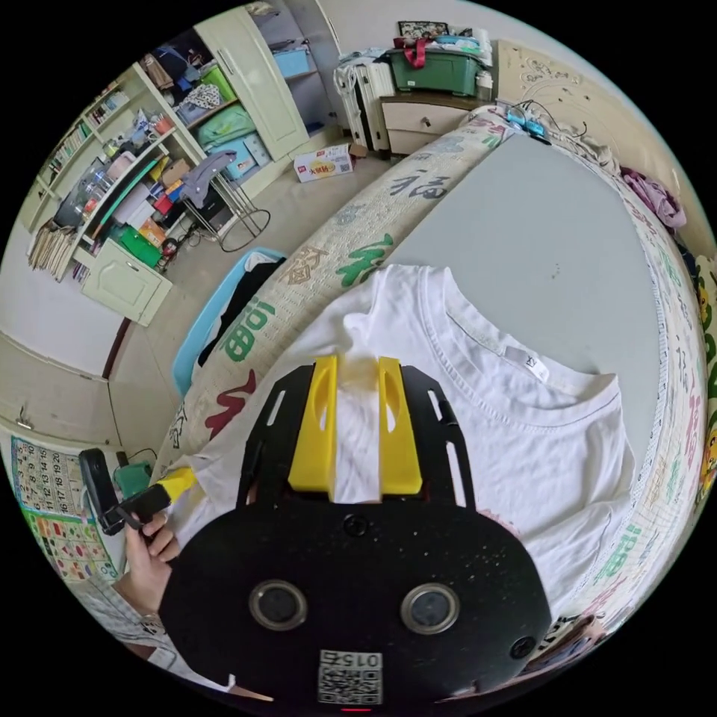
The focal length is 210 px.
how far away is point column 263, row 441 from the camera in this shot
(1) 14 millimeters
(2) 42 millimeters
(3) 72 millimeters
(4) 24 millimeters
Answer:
(3)
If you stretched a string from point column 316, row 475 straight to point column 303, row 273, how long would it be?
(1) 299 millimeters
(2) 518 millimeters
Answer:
(1)
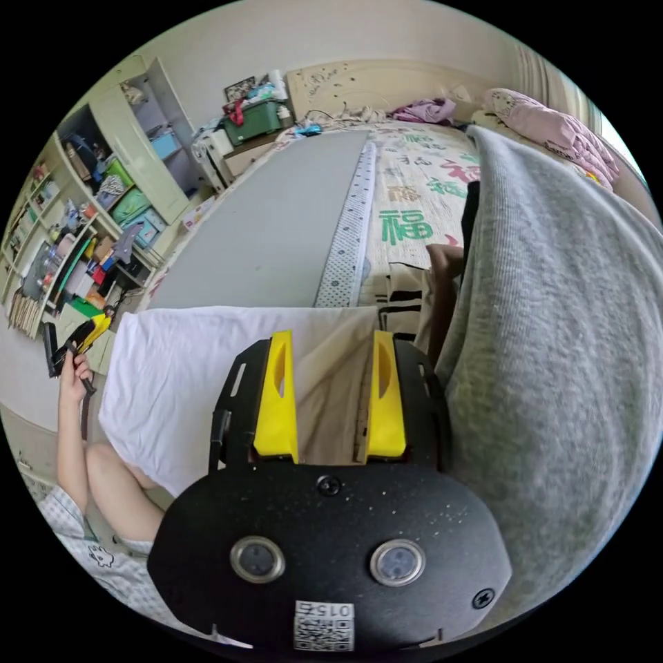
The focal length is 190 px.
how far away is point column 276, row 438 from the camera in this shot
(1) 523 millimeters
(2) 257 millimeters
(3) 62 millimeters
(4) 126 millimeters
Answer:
(3)
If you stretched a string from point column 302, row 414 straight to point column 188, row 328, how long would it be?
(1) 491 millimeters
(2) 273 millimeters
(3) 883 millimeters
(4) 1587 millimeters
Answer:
(2)
